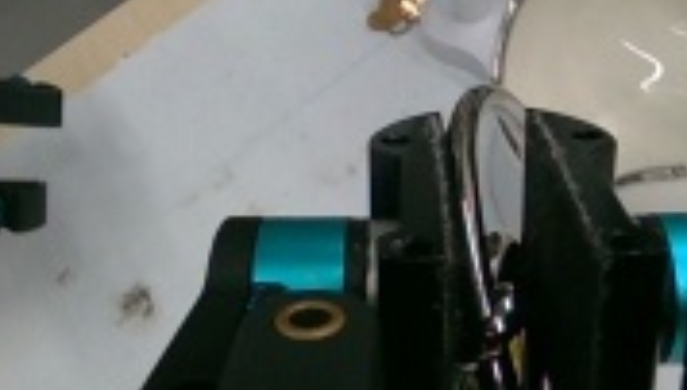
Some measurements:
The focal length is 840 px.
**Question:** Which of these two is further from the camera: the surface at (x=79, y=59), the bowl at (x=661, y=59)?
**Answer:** The surface at (x=79, y=59) is more distant.

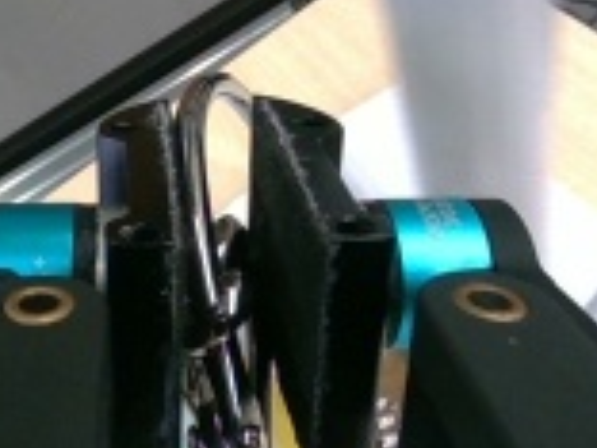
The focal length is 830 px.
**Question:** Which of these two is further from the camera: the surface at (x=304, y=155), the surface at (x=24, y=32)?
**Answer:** The surface at (x=24, y=32) is more distant.

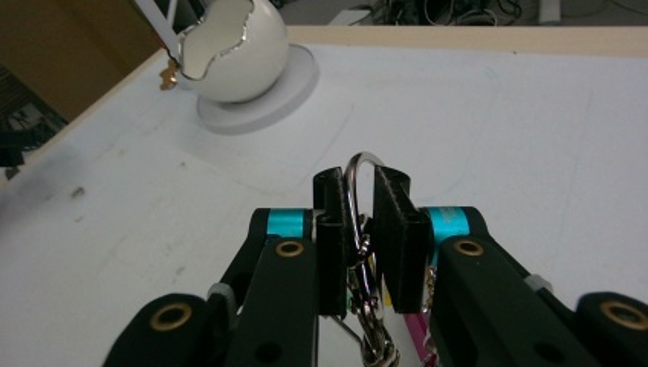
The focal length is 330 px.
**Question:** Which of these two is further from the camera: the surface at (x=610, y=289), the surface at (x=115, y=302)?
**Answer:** The surface at (x=115, y=302) is more distant.

